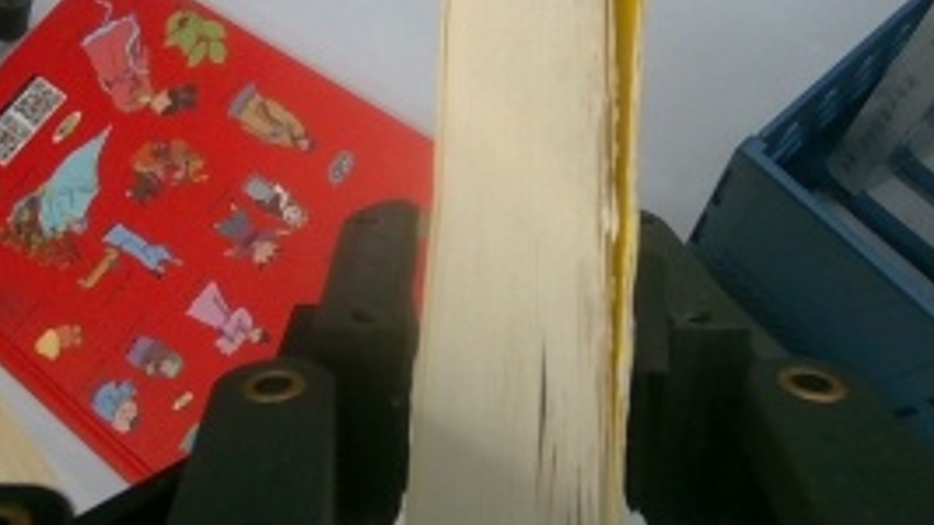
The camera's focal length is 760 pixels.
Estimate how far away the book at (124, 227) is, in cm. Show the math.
Actual span ≈ 17.3 cm
Edges: (1, 360), (285, 56)
Apparent span = √((285 - 1)² + (360 - 56)²) = 416 px
Depth = focal length × actual span / apparent span = 760 × 17.3 / 416 = 31.6 cm
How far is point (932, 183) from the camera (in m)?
0.284
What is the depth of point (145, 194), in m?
0.323
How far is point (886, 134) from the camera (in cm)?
24.9
